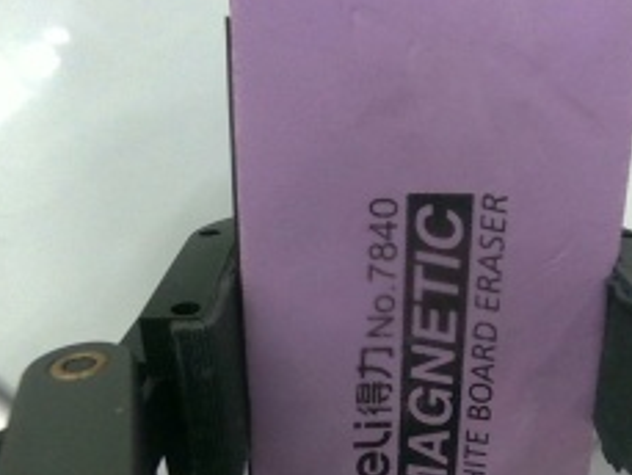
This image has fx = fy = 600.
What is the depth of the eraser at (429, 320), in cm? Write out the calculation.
Real size ≈ 5.5 cm
Endpoints: (247, 320), (600, 320)
Size in the image = 600 - 247 = 353 px
Distance = focal length × real size / size in the image = 600 × 5.5 / 353 = 9.3 cm
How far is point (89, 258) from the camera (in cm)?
13.5
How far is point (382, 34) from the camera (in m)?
0.078
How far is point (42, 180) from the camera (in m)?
0.131
